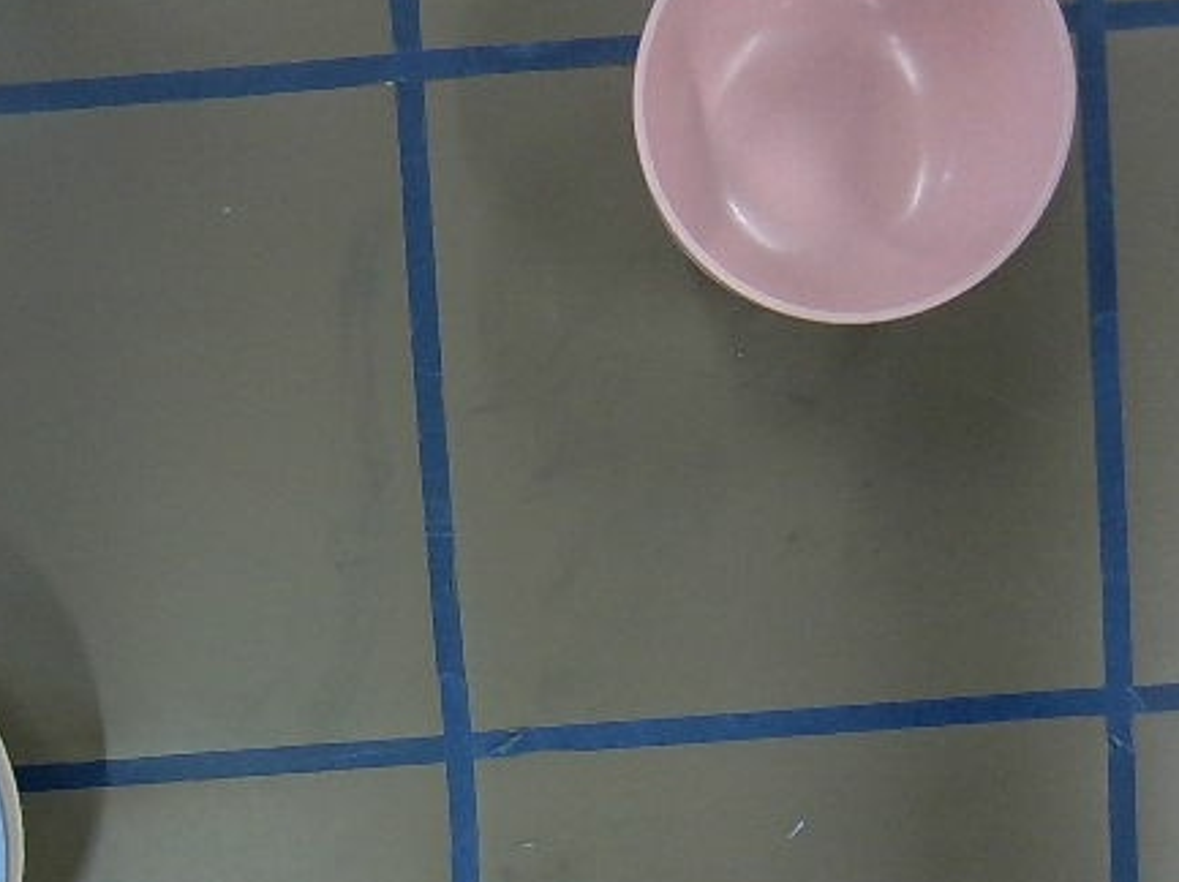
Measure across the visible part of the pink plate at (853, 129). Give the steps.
Real size ≈ 13.2 cm
Edges: (638, 144), (1068, 144)
Size in the image = 1068 − 638 = 430 px
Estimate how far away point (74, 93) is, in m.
0.439
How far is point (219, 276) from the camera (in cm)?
44.3
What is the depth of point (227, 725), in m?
0.454
